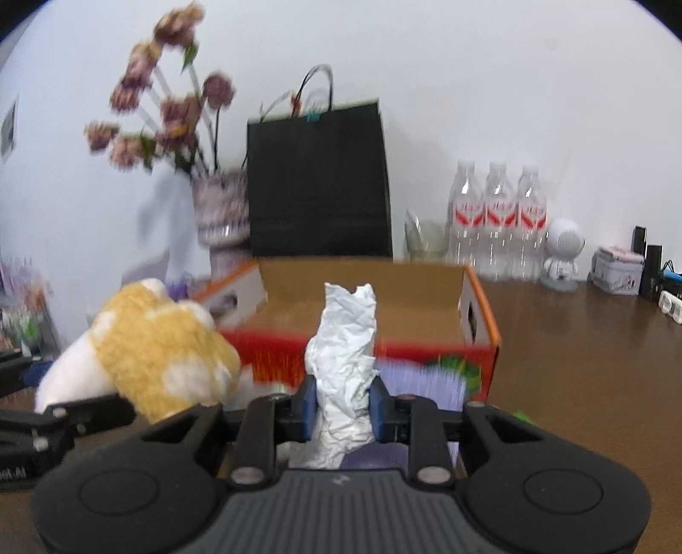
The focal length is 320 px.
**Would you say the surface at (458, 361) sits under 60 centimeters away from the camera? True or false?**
true

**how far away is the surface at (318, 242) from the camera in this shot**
about 54.9 centimeters

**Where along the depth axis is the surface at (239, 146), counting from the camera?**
about 61.9 centimeters

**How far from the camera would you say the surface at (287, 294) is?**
about 50.3 centimeters

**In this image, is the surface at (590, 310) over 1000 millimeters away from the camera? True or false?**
false

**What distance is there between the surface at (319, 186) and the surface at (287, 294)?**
about 19.2 centimeters

